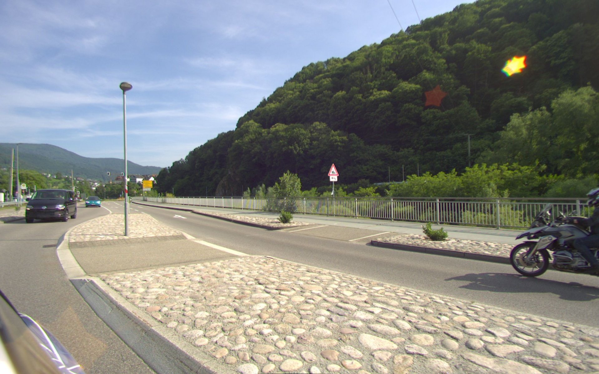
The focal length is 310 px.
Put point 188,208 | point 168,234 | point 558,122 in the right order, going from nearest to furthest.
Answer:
point 168,234 → point 188,208 → point 558,122

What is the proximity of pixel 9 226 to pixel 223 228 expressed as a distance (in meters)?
10.9

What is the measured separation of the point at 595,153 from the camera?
53206 mm

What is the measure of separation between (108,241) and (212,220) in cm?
1134

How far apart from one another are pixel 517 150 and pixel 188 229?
69.5 metres

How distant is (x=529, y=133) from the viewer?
6203 centimetres

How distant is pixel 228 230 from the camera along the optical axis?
48.2 feet

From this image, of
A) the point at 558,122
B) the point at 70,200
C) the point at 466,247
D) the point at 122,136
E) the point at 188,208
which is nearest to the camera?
the point at 466,247

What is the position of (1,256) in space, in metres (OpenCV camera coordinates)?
(-7.37, 1.72, 7.83)

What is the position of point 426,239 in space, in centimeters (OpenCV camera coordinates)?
(446, 176, 1058)

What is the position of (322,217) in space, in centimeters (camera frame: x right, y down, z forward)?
(181, 198, 2016)

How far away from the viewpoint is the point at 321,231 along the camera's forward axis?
13.8 m

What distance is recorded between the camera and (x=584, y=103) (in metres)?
53.9

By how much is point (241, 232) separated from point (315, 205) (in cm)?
791

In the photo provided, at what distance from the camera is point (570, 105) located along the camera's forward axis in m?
54.6

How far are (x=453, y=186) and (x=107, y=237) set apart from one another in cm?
4740

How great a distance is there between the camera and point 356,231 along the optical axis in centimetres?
1320

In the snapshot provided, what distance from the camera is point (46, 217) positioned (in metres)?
18.1

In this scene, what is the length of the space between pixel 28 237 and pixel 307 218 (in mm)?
13246

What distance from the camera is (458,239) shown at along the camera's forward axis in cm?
1050

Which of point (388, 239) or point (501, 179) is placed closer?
point (388, 239)

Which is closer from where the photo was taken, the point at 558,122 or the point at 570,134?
the point at 570,134

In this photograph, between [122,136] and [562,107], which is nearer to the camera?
[122,136]
